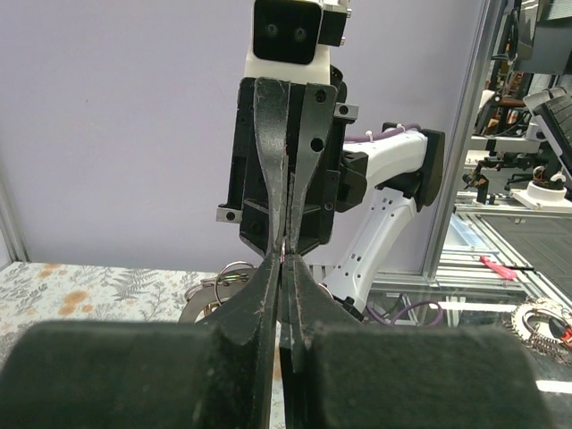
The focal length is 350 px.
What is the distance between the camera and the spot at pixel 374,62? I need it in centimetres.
66.6 centimetres.
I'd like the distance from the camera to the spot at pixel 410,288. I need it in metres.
0.814 metres.
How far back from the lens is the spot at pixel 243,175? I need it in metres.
0.236 metres.
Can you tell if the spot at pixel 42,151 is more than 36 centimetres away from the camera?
Yes.
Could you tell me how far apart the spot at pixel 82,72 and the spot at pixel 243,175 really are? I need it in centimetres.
66.2 centimetres.
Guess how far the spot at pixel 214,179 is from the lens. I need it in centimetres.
78.5 centimetres.
